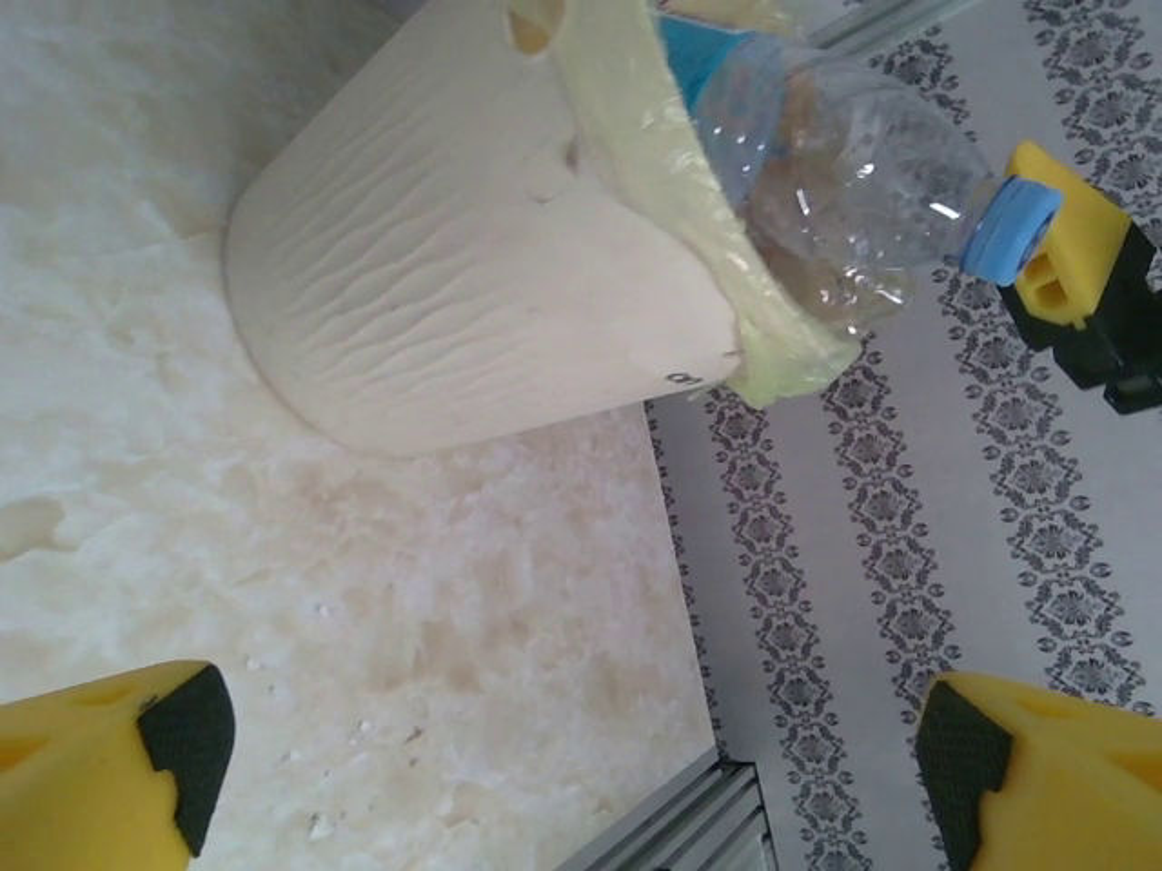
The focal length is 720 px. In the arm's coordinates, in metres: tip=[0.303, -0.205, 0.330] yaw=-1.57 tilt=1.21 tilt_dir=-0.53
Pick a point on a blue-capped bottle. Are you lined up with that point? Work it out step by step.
Blue-capped bottle: at (836, 173)
Where the gripper would land, going straight down: left of the image
Gap right in the image ~ 0.114 m
Gap up in the image ~ 0.184 m
Image right, in the arm's axes = (cos(yaw), sin(yaw)) = (cos(-1.57), sin(-1.57)) = (0.001, -1.000)
Image up, in the arm's axes = (-sin(yaw), cos(yaw)) = (1.000, 0.001)
Move = gap right * image right + gap up * image up = 0.114 * (0.001, -1.000) + 0.184 * (1.000, 0.001) = (0.184, -0.114) m
Target = tip + move = (0.303, -0.205) + (0.184, -0.114) = (0.487, -0.319) m
Length of the move = sqrt(0.184**2 + (-0.114)**2) = 0.216 m
Lined up (within 0.02 m)? 0.216 >= 0.02, so no
